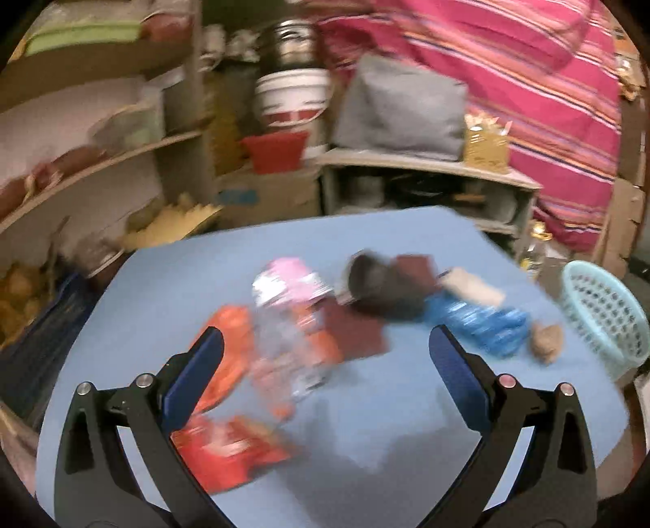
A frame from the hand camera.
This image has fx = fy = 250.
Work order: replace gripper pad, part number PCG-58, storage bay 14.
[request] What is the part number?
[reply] The part number is PCG-58.
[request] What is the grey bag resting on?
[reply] A low wooden shelf
[request] How far away from the viewer does the blue wrapper seen at (475, 320) sit?
[reply] Approx. 8.3 inches
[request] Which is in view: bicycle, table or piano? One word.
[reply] Table
[request] Can you tell me which is farther away, the blue table seen at (170, 284) or the spot at (211, 83)?
[reply] The spot at (211, 83)
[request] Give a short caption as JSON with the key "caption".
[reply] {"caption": "A gripper over a blue table scattered with wrappers and other items"}
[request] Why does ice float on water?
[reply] Ice floats because it is less dense than liquid water.
[request] Which has the lower depth value, the red wrapper seen at (228, 451) or the orange wrapper seen at (235, 337)?
[reply] The red wrapper
[request] Relative to the camera, is the pink wrapper seen at (288, 280) nearer than the dark cup seen at (365, 276)? Write 1 for yes and 0 for no.
[reply] 0
